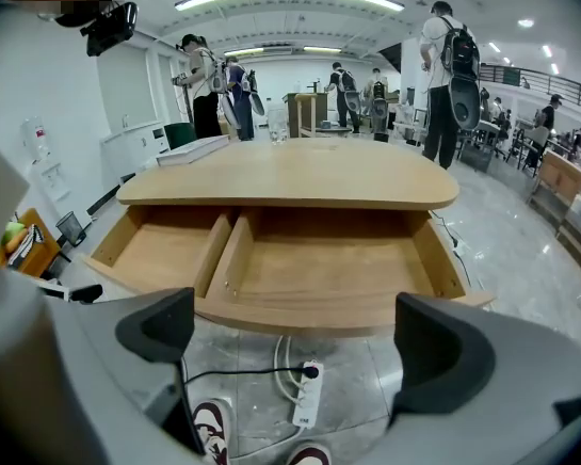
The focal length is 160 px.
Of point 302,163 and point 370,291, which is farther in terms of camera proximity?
point 302,163

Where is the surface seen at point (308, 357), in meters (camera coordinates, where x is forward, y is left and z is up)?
(0.409, -0.051, -0.364)

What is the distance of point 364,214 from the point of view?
1.109ft

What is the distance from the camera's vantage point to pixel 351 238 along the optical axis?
0.972 ft

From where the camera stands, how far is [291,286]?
241 millimetres

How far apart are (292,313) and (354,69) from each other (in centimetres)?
653.2

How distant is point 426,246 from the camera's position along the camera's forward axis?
0.23 meters

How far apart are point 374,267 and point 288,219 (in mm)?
195

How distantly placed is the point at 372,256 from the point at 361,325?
16.1 cm

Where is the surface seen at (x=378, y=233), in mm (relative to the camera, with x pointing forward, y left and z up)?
(298, -176, -4)

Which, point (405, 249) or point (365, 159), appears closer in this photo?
point (405, 249)

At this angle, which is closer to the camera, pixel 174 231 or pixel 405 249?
pixel 405 249

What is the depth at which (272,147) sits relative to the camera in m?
0.48

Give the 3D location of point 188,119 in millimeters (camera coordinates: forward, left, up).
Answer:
(3306, 2805, 2969)

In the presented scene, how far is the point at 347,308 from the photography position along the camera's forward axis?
0.21 metres

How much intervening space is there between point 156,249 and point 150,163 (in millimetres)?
2016

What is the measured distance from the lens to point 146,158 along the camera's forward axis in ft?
5.42

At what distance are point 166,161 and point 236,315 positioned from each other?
0.56 metres

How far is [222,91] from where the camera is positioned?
1.19m

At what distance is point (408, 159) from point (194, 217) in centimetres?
59.2

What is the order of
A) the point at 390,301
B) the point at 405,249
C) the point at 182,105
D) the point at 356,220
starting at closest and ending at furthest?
the point at 390,301
the point at 405,249
the point at 356,220
the point at 182,105

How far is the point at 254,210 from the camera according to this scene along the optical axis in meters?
0.29

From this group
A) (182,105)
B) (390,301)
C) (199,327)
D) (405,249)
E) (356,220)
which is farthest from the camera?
(182,105)
